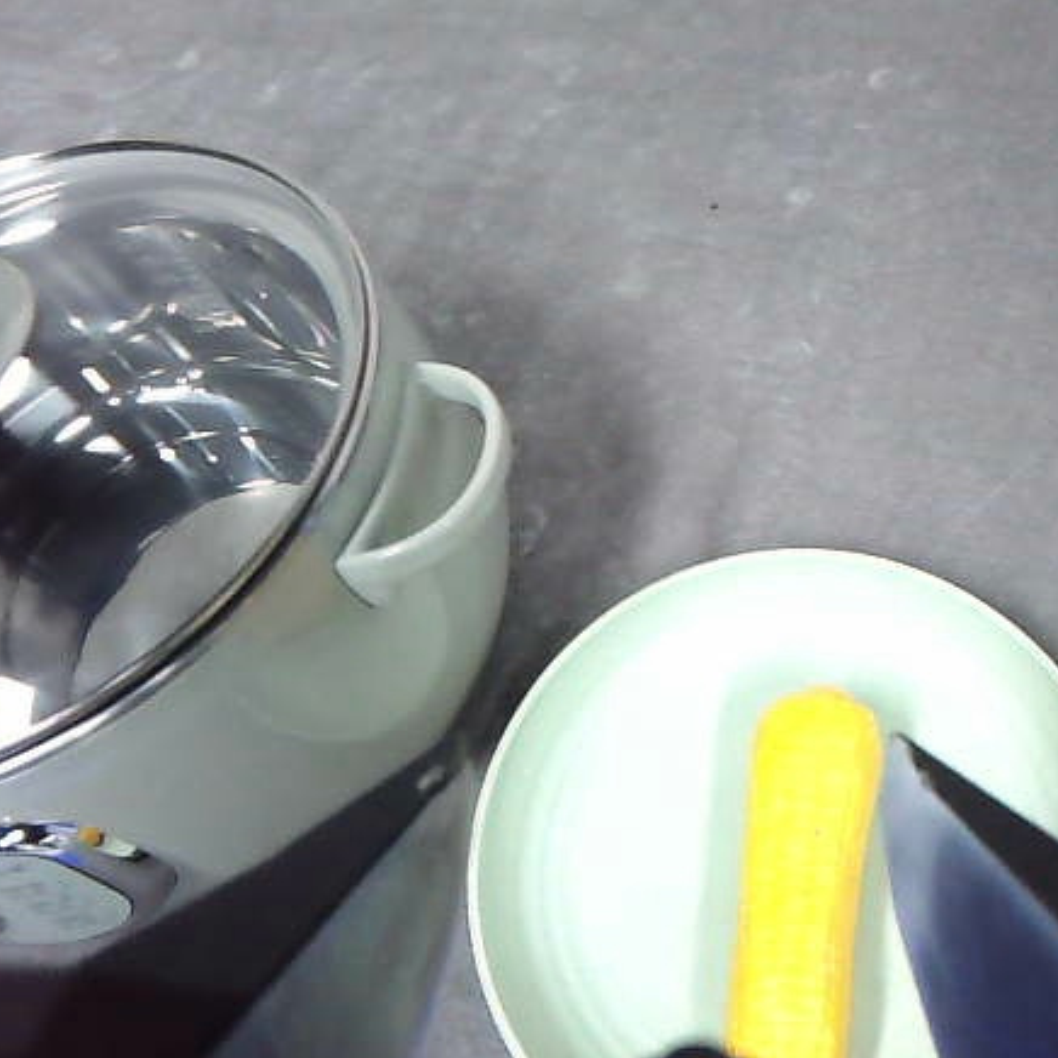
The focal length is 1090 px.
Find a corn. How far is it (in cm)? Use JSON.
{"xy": [806, 886], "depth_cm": 30.5}
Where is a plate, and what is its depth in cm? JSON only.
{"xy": [610, 845], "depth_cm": 36.0}
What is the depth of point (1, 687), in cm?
38.0
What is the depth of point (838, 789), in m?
0.318
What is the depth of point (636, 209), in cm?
51.8
